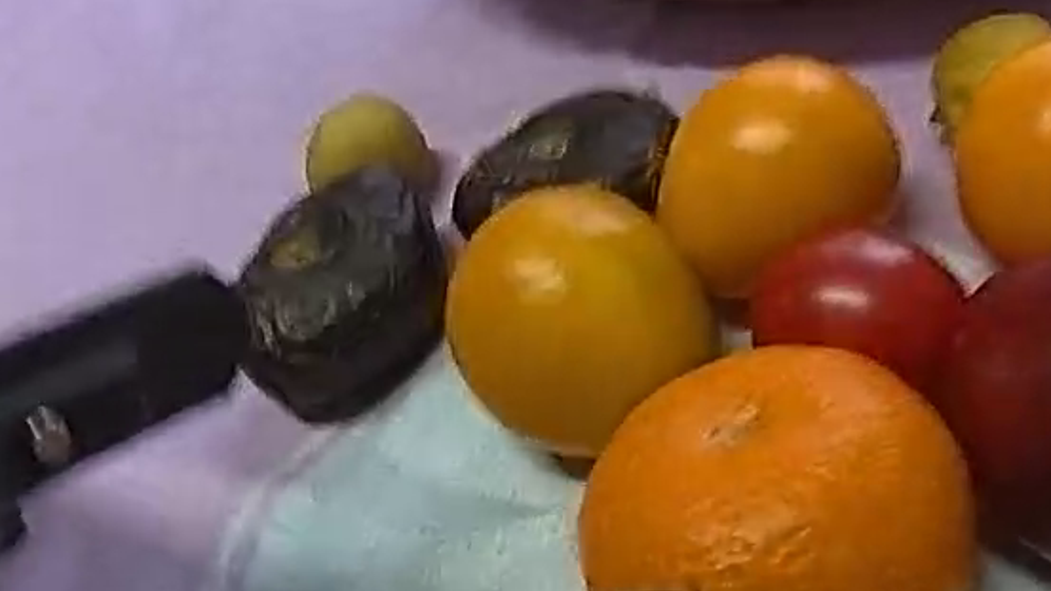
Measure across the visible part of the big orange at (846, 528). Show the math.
Real span ≈ 4.3 cm
Edge pixels: (618, 428), (975, 585)
Span in pixels = √((975 - 618)² + (585 - 428)²) = 390 px
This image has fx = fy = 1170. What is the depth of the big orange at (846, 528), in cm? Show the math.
Distance = focal length · real span / span in pixels = 1170 · 4.3 / 390 = 12.9 cm
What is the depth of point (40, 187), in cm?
29.3
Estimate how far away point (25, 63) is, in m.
0.355
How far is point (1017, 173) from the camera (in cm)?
15.1
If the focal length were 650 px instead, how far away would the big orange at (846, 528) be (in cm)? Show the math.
Distance = focal length · real span / span in pixels = 650 · 4.3 / 390 = 7.2 cm
